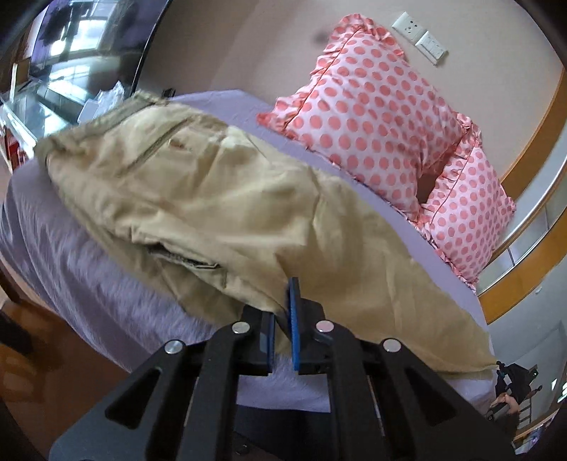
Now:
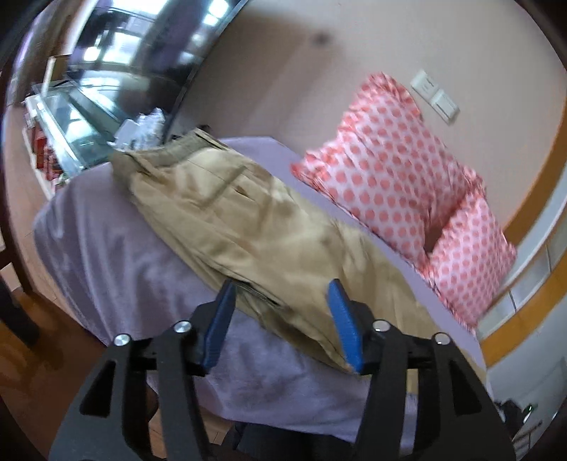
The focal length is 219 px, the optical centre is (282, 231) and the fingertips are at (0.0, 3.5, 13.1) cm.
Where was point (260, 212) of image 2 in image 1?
[200, 165]
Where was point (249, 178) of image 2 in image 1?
[192, 129]
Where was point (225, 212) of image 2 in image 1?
[150, 173]
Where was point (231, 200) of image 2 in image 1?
[162, 158]
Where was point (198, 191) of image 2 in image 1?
[122, 156]
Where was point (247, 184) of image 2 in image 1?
[187, 136]
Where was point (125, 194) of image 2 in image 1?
[49, 179]
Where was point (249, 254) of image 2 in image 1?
[163, 212]
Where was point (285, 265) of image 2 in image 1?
[222, 225]
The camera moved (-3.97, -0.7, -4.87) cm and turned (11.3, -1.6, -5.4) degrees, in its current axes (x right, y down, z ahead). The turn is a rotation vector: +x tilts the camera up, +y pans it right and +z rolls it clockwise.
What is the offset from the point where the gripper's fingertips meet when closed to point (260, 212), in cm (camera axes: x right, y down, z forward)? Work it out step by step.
Same point in image 1: (200, 165)
Lens distortion: too large to triangulate
Depth ≈ 23.4 cm
Right of the camera = (x − centre x) × depth ÷ focal length = (260 − 282) × 23.4 ÷ 219 = -2.4 cm
Down from the camera = (y − centre y) × depth ÷ focal length = (212 − 231) × 23.4 ÷ 219 = -2.0 cm
From the fingertips = (right, down, depth) − fingertips = (-2.4, -2.0, 23.4) − (0.0, 3.5, 13.1) = (-2.4, -5.5, 10.3) cm
Between the fingers? no
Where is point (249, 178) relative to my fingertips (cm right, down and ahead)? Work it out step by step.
Same point in image 1: (192, 129)
Lens distortion: too large to triangulate
Depth ≈ 26.5 cm
Right of the camera ≈ -4.2 cm
Down from the camera ≈ -6.6 cm
From the fingertips = (right, down, depth) − fingertips = (-4.2, -6.6, 26.5) − (0.0, 3.5, 13.1) = (-4.2, -10.1, 13.4) cm
Between the fingers? no
